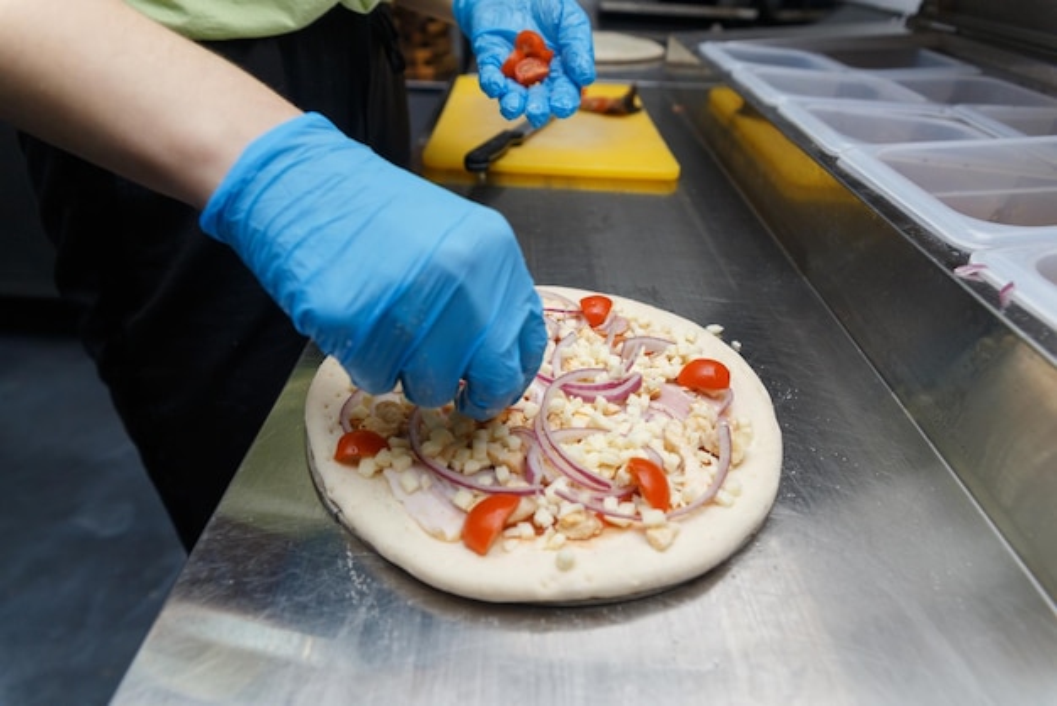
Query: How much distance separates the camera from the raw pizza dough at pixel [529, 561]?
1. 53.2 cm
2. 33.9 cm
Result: 1. 53.2 cm
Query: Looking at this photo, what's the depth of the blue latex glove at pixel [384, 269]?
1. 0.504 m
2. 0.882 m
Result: 1. 0.504 m
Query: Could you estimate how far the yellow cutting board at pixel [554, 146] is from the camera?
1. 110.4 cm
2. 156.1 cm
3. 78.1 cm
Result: 1. 110.4 cm
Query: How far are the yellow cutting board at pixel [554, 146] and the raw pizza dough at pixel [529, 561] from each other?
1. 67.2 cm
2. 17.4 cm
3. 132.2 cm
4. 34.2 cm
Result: 1. 67.2 cm
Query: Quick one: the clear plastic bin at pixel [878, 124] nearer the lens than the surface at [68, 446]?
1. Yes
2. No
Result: 1. Yes
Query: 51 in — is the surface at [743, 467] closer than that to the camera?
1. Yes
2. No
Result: 1. Yes
